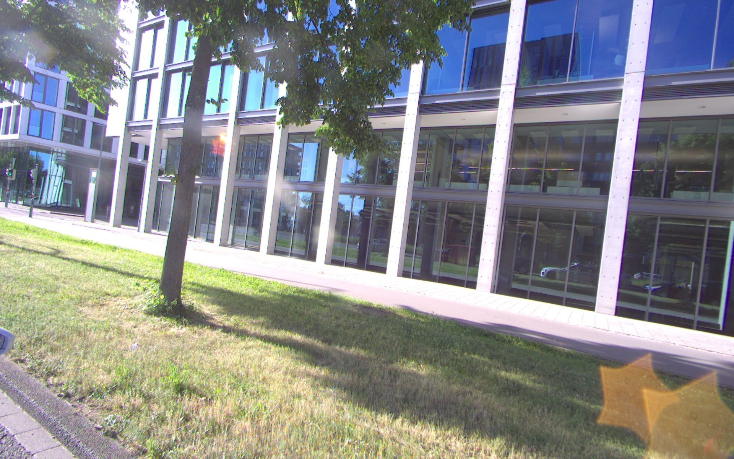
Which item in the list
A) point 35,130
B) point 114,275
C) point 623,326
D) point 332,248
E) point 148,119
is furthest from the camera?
point 35,130

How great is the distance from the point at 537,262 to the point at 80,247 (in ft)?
53.3

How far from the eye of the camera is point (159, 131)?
2541 cm

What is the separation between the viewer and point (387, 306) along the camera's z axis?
874 cm

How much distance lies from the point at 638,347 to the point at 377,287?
22.3 ft

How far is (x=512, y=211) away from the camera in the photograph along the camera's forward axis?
16636 mm

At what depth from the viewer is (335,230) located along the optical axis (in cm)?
1773

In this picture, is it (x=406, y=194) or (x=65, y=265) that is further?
(x=406, y=194)

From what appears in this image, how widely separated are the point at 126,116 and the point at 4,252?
22.8 metres

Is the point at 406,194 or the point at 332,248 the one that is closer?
the point at 406,194

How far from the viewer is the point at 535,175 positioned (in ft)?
85.7

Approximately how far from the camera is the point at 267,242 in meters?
19.3

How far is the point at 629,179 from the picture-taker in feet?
37.8

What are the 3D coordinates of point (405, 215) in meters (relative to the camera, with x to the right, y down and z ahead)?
(1.53, -0.94, 15.51)

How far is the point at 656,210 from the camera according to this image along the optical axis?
1263 cm

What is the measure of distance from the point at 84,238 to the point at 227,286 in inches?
529

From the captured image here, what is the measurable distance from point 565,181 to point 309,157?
15.4 meters

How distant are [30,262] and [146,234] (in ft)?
60.7

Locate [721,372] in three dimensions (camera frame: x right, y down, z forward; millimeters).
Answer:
(6149, 2227, 6571)

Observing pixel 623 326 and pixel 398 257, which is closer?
pixel 623 326

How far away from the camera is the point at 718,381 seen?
601 cm

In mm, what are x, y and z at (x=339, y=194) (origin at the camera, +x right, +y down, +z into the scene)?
(-1376, -2038, 17792)

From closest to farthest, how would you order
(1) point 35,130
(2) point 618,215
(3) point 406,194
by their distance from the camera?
(2) point 618,215 < (3) point 406,194 < (1) point 35,130
